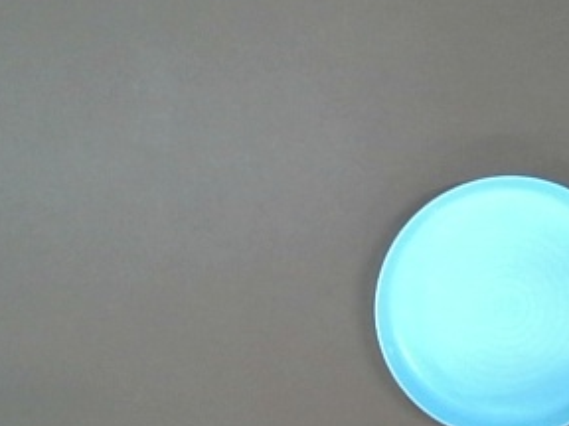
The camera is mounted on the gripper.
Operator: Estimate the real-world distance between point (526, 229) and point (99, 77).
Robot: Around 12.6 in.
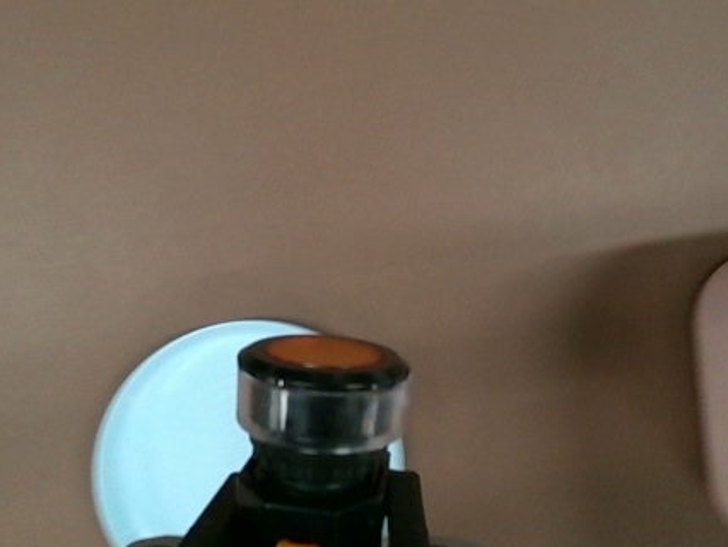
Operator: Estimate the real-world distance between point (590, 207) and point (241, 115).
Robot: Around 9.2 in.
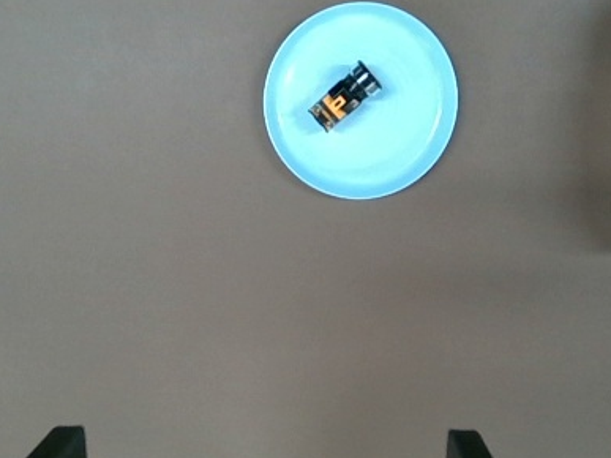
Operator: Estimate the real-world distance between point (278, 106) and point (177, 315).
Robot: Around 9.6 in.
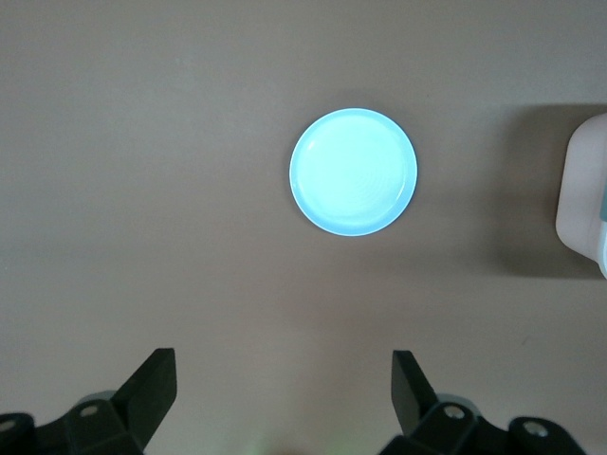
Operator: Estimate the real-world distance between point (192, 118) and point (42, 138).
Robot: Around 9.7 in.
